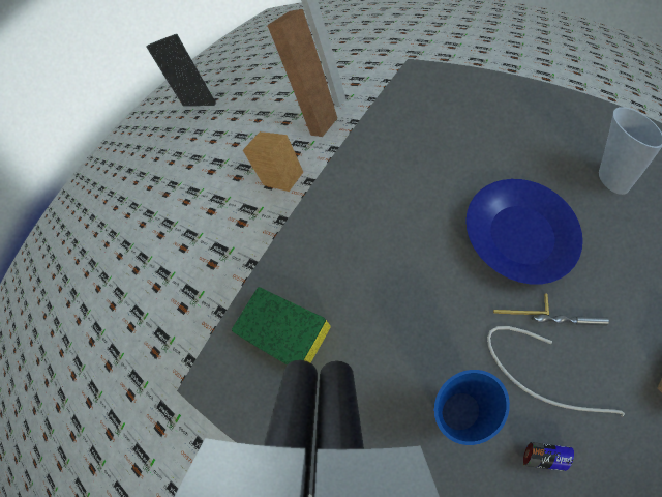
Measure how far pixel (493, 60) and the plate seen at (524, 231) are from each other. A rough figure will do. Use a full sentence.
The distance from pixel (493, 60) to the plate seen at (524, 231) is 96 in.

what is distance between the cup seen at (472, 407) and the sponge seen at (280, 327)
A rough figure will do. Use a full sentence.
The sponge seen at (280, 327) lies at a distance from the cup seen at (472, 407) of about 9 in.

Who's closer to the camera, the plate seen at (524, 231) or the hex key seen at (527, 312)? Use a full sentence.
Of the plate seen at (524, 231) and the hex key seen at (527, 312), the one in front from the camera's view is the hex key.

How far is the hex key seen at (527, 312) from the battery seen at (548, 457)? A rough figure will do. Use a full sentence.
Going straight from the hex key seen at (527, 312) to the battery seen at (548, 457) covers 7 in.

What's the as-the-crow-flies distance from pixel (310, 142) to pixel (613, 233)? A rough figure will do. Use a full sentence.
Pixel (310, 142) and pixel (613, 233) sit about 70 in from each other.

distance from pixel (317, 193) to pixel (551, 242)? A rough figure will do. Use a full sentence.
A straight line from pixel (317, 193) to pixel (551, 242) would be 14 in long.

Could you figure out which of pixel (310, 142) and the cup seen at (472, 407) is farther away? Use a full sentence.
Between pixel (310, 142) and the cup seen at (472, 407), the greater distance from the camera belongs to pixel (310, 142).

